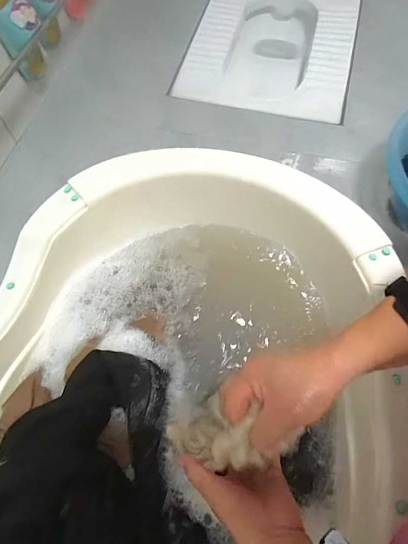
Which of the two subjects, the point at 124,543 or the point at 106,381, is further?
the point at 106,381

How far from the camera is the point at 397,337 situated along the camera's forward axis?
315mm

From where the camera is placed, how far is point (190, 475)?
407 mm

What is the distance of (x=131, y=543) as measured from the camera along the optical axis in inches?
16.82

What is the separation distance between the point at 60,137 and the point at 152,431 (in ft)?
2.254

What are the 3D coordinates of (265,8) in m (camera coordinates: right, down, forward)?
(0.197, -0.851, 1.151)

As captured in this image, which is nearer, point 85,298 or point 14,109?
point 85,298

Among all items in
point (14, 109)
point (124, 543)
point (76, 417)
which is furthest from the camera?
point (14, 109)

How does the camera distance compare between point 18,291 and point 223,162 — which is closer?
point 18,291

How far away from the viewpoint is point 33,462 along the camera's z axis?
43.8cm

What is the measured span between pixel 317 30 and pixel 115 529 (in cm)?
118.5

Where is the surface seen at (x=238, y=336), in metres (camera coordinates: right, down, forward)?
(0.049, 0.091, 0.531)

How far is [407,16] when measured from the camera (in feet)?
3.633

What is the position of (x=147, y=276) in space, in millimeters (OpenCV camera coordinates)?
(-90, 6, 585)

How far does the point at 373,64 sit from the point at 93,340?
984 millimetres

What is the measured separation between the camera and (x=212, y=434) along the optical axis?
18.03 inches

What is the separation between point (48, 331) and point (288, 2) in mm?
1213

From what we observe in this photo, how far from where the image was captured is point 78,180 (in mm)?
535

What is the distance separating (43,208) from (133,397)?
291 millimetres

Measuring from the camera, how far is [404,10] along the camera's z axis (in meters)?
1.118

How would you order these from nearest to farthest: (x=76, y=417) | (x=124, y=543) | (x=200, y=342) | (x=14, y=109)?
(x=124, y=543)
(x=76, y=417)
(x=200, y=342)
(x=14, y=109)

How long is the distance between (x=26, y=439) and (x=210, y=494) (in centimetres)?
22.7

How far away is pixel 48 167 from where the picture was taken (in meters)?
0.812
